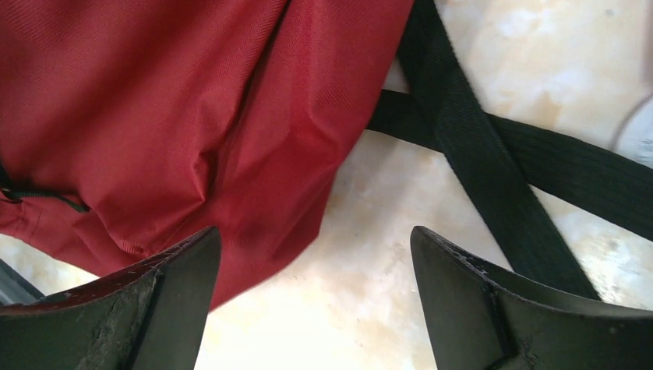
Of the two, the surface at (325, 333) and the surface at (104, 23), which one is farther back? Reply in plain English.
I'd go with the surface at (325, 333).
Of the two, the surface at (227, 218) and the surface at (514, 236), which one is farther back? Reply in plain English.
I'd go with the surface at (227, 218).
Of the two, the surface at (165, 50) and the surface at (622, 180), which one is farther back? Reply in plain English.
I'd go with the surface at (165, 50).
